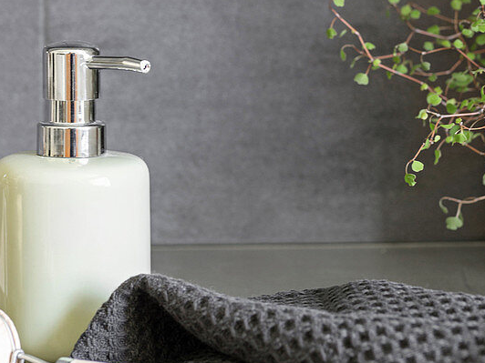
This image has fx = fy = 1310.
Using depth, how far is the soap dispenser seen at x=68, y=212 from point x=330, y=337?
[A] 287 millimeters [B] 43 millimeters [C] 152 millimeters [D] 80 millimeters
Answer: C
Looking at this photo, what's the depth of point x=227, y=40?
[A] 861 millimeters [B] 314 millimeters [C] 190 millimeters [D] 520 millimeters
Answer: A
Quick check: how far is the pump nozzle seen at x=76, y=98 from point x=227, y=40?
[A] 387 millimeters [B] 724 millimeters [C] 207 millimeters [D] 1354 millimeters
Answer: C
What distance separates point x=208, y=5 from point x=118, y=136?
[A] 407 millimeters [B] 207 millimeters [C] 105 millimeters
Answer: C
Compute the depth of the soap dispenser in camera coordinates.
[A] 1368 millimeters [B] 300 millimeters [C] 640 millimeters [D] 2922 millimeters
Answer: C
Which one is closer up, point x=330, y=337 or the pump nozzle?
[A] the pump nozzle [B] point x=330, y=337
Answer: B
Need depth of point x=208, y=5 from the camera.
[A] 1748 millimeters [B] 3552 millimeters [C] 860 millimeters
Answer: C
